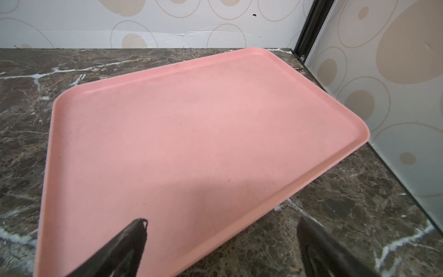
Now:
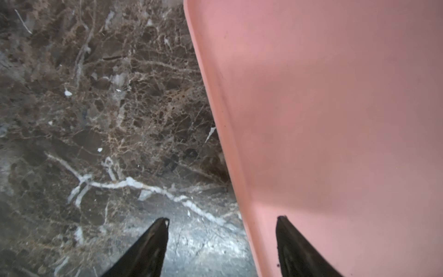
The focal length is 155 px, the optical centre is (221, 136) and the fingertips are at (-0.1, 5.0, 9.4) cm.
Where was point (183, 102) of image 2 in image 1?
[35, 150]
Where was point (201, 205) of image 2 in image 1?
[10, 228]
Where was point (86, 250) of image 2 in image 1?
out of view
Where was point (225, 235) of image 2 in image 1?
[24, 253]
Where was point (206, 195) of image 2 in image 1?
[21, 216]
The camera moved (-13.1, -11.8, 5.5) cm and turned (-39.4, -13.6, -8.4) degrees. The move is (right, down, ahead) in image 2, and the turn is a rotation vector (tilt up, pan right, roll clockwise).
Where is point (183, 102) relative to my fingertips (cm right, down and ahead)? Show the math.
Same point in image 1: (35, 150)
Lens distortion: small
Corrected for the turn = (35, 150) rotated by (39.4, 13.6, 8.4) degrees = (83, 14)
Disparity in x = 83 − 183 = -100 px
Pixels from centre = 83 − 221 = -138 px
Depth = (focal length × move right − pixels from centre × move ahead) ÷ disparity = (155 × (-13.1) − (-138) × 5.5) ÷ (-100) = (-2030.5 − (-759)) ÷ (-100) = -1271.5 ÷ (-100) = 12.7 cm
Right of the camera ≈ -3.1 cm
Down from the camera ≈ -2.6 cm
Offset = (right, down, depth) − fingertips = (-3.1, -2.6, 12.7) − (-0.1, 5.0, 9.4) = (-3.0, -7.6, 3.3) cm
Would the fingertips close on that exact spot? no
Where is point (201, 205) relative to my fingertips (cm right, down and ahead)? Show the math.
Same point in image 1: (10, 228)
Lens distortion: small
Corrected for the turn = (10, 228) rotated by (39.4, 13.6, 8.4) degrees = (98, 85)
Disparity in y = 85 − 205 = -120 px
Pixels from centre = 85 − 136 = -51 px
Depth = (focal length × move down − pixels from centre × move ahead) ÷ disparity = (155 × (-11.8) − (-51) × 5.5) ÷ (-120) = (-1829 − (-280.5)) ÷ (-120) = -1548.5 ÷ (-120) = 12.9 cm
Right of the camera ≈ -1.7 cm
Down from the camera ≈ 5.4 cm
Offset = (right, down, depth) − fingertips = (-1.7, 5.4, 12.9) − (-0.1, 5.0, 9.4) = (-1.6, 0.4, 3.5) cm
Would the fingertips close on that exact spot? no
